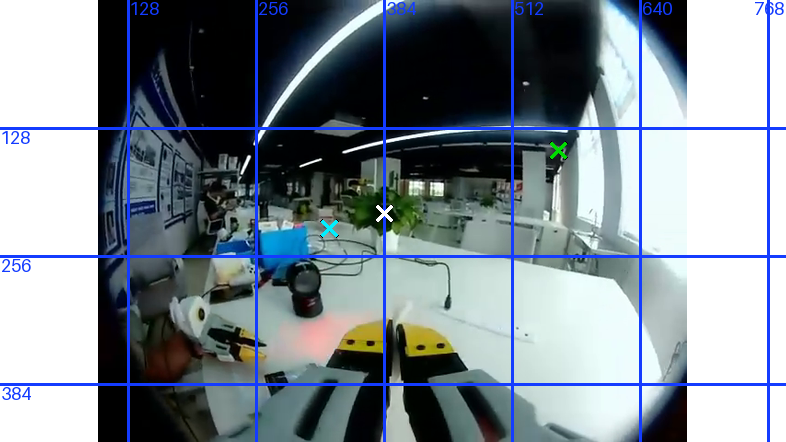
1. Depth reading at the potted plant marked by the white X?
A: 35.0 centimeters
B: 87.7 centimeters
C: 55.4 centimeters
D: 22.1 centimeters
B
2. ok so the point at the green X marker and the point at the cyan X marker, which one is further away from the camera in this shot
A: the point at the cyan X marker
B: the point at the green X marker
B
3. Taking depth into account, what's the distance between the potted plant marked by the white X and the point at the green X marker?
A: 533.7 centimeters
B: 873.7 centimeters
A
